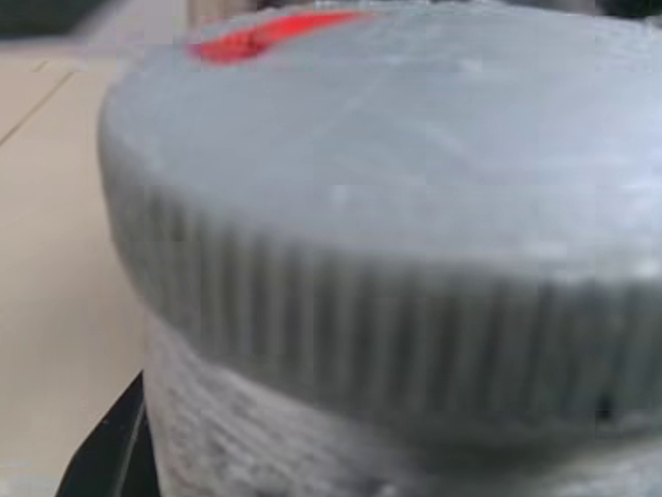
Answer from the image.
What is the distance between the grey lid at column 488, row 272 and point column 161, row 111, measured point to point? -> About 0.036 m
Would point column 164, row 104 be more than 0.2 m from the camera in this shot? (Y/N) -> N
How far away does the grey lid at column 488, row 272 sit from the point where this was shot? -> About 0.053 m
I'd like the distance from the camera to point column 629, row 148. -> About 0.065 m
